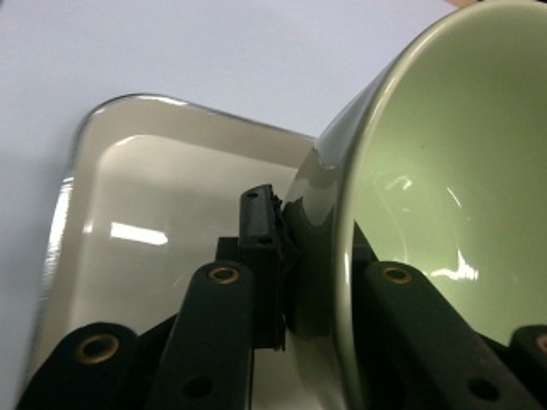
Q1. What's the camera-distance offset of point (118, 269) beyond point (481, 64)?
(A) 0.04 metres (B) 0.03 metres
A1. (B)

Q2. Could you work out the distance between point (175, 209) and point (183, 262)?
(A) 0.02 metres (B) 0.04 metres
A2. (A)

Q3. How far is point (175, 209) from me, looking through this camera?
(A) 0.68 metres (B) 1.45 metres (C) 0.32 metres (D) 0.15 metres
A3. (D)

Q4. depth from camera for point (337, 224)
(A) 0.07 metres (B) 0.04 metres
A4. (A)

Q5. For this image, determine the depth of point (108, 81).
(A) 0.08 metres (B) 0.34 metres (C) 0.16 metres (D) 0.72 metres
A5. (C)

